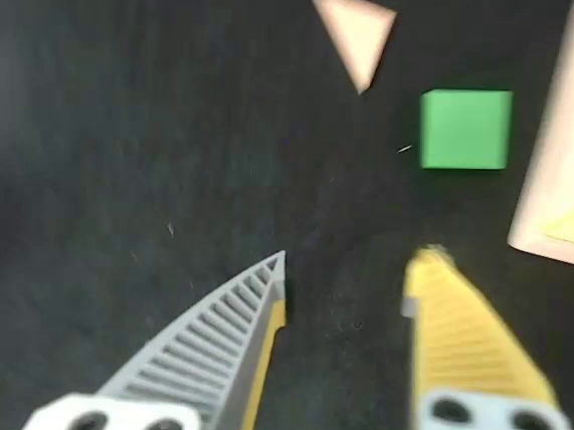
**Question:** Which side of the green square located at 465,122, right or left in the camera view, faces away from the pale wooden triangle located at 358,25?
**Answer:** right

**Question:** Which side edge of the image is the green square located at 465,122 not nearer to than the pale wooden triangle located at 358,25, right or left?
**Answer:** left

